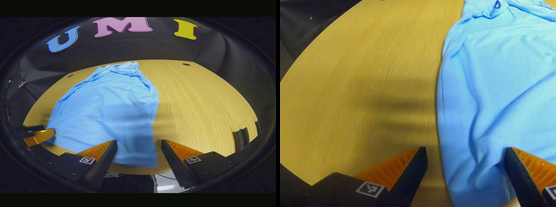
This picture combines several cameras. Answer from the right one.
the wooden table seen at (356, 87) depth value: 227 millimetres.
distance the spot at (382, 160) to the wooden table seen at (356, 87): 122 millimetres.
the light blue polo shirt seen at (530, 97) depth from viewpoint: 153 millimetres.
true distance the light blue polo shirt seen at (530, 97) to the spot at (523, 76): 39 millimetres.
